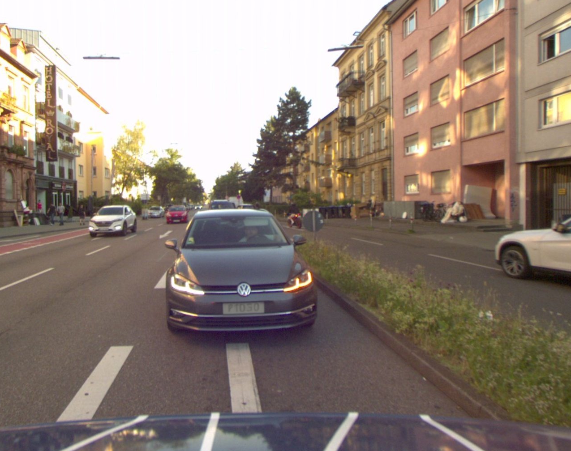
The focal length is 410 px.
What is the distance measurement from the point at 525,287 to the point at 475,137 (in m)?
16.7

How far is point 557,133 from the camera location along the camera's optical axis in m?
18.7

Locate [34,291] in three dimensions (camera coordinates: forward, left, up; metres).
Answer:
(7.60, 5.16, -1.36)

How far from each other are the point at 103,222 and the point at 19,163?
13505mm

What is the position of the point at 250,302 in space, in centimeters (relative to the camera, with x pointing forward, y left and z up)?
(428, 41, -80)

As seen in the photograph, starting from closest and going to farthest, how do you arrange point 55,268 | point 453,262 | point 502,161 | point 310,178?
point 55,268, point 453,262, point 502,161, point 310,178

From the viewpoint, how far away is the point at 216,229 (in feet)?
19.3

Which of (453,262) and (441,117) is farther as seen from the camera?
(441,117)

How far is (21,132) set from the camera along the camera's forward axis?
29806mm

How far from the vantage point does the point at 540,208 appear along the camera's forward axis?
2056 cm

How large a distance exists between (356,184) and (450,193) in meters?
16.0

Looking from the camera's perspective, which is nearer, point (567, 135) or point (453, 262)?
point (453, 262)

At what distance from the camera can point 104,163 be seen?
156 feet

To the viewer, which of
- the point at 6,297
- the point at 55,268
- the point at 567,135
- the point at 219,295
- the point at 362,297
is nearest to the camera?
the point at 219,295

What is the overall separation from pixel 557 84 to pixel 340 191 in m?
29.0

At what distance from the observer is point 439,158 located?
90.8ft

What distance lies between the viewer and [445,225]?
23.6 metres

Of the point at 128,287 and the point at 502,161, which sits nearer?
the point at 128,287

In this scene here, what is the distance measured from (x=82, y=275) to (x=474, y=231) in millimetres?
18148

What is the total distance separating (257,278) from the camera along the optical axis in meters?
4.50

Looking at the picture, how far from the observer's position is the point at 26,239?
20094 mm

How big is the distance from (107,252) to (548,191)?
758 inches

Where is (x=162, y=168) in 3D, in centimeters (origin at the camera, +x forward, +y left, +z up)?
(5082, 1640, 739)
